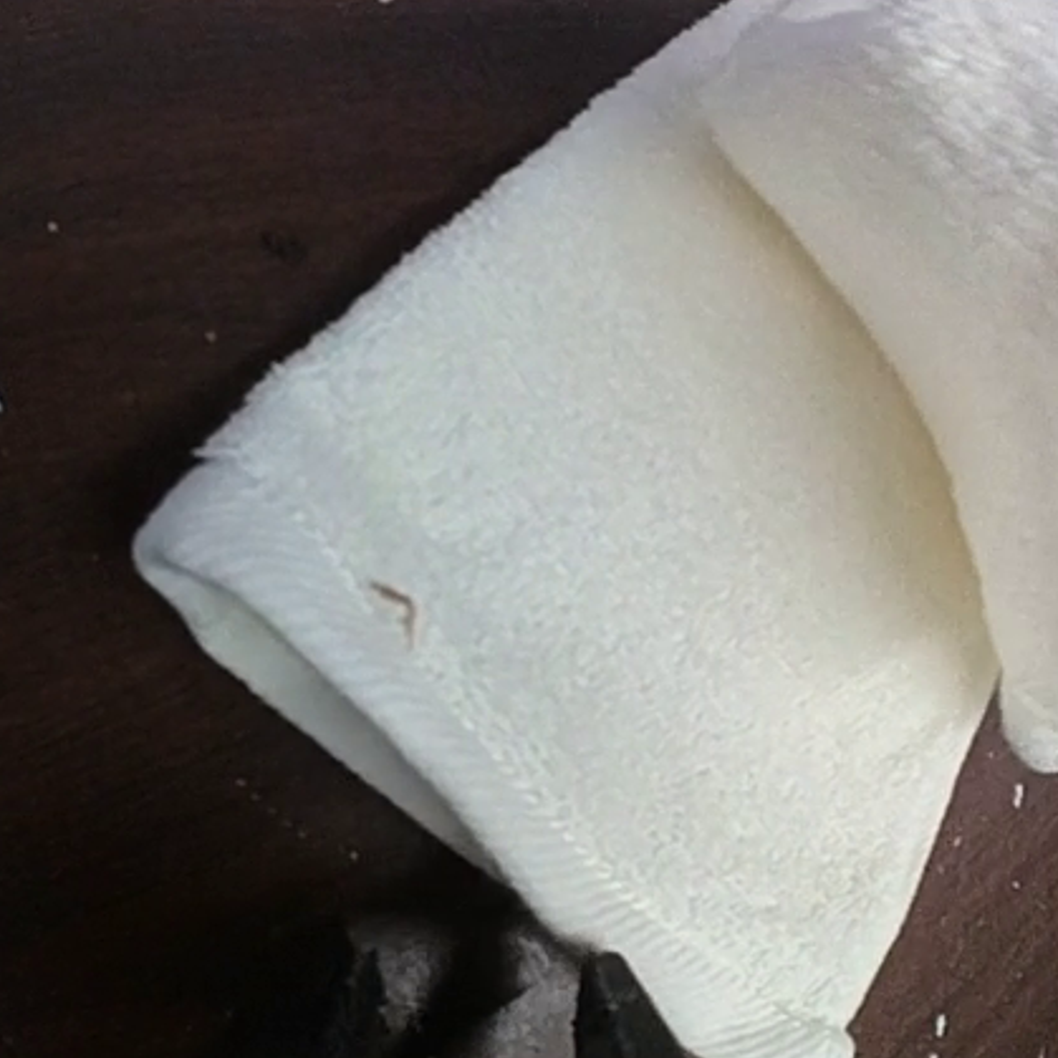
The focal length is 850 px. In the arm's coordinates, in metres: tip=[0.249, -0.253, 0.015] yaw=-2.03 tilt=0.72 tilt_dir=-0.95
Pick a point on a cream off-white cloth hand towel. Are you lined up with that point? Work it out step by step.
Cream off-white cloth hand towel: pixel (579, 539)
Spot straight below the gripper: (451, 974)
Gap right in the image ≈ 0.015 m
Gap up in the image ≈ 0.057 m
Image right, in the arm's axes = (cos(yaw), sin(yaw)) = (cos(-2.03), sin(-2.03)) = (-0.443, -0.896)
Image up, in the arm's axes = (-sin(yaw), cos(yaw)) = (0.896, -0.443)
Move = gap right × image right + gap up × image up = 0.015 × (-0.443, -0.896) + 0.057 × (0.896, -0.443) = (0.044, -0.039) m
New position = tip + move = (0.249, -0.253) + (0.044, -0.039) = (0.293, -0.292) m
Distance to move = √(0.044² + (-0.039)²) = 0.059 m
Lined up (within 0.02 m)? 0.059 ≥ 0.02, so no
